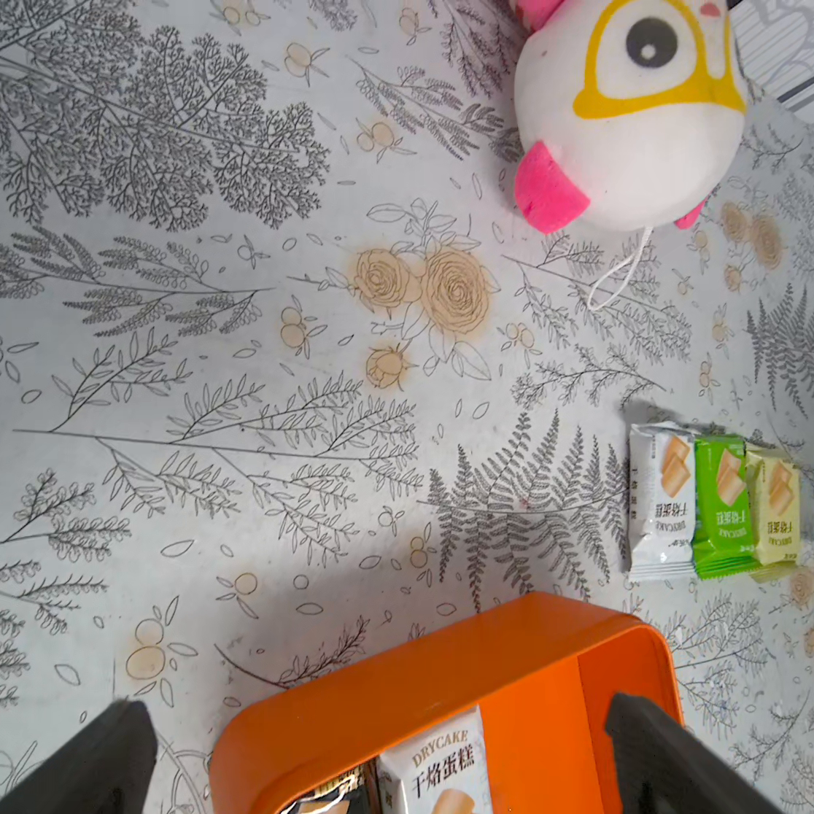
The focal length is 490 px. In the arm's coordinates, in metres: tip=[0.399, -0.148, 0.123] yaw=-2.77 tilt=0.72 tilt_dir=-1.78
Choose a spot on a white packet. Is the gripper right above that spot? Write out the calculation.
White packet: pixel (437, 804)
Spot straight below the gripper: (249, 608)
Gap right in the image ≈ 0.063 m
Gap up in the image ≈ -0.066 m
Image right, in the arm's axes = (cos(yaw), sin(yaw)) = (cos(-2.77), sin(-2.77)) = (-0.932, -0.363)
Image up, in the arm's axes = (-sin(yaw), cos(yaw)) = (0.363, -0.932)
Move = gap right × image right + gap up × image up = 0.063 × (-0.932, -0.363) + (-0.066) × (0.363, -0.932) = (-0.083, 0.039) m
New position = tip + move = (0.399, -0.148) + (-0.083, 0.039) = (0.316, -0.109) m
Length of the move = √((-0.083)² + 0.039²) = 0.092 m
Lined up (within 0.02 m)? 0.092 ≥ 0.02, so no
